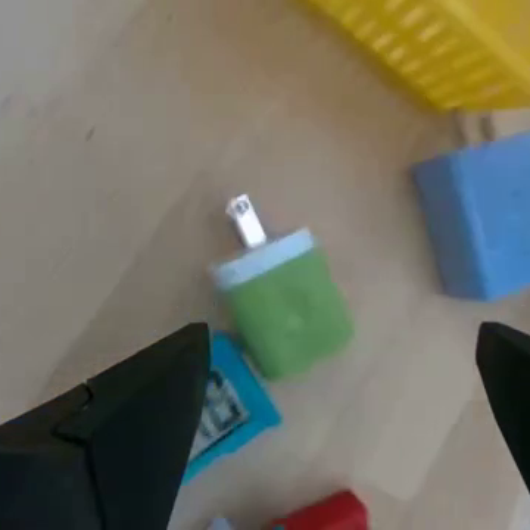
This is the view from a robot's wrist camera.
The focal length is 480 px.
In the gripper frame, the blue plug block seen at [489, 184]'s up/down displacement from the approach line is 2.2 cm up.
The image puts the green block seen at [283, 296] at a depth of 15.3 cm.
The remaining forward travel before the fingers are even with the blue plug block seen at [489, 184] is 7.2 cm.
